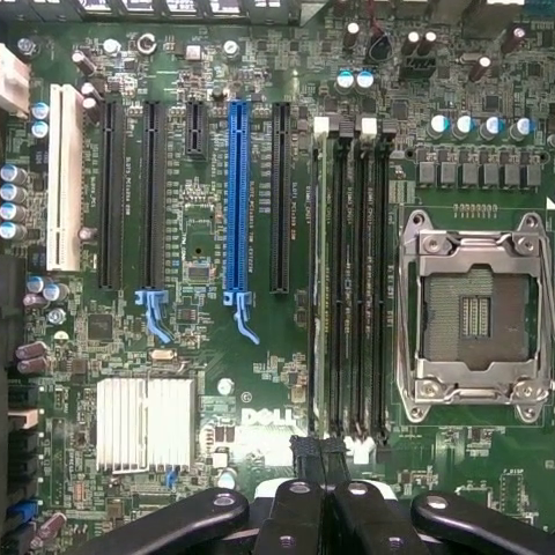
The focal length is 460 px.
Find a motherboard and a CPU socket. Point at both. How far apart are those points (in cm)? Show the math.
Motherboard: pixel (360, 224), depth ~ 22.2 cm
CPU socket: pixel (478, 341), depth ~ 22.0 cm
Offset in the image plane ~ 8.0 cm
Depth offset = 22.2 - 22.0 = 0.2 cm
Straight-line distance = sqrt(offset in the image plane**2 + depth offset**2) = sqrt(8.0**2 + 0.2**2) = 8.0 cm
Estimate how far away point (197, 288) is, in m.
0.222
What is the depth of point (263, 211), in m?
0.222
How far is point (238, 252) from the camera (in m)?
0.215
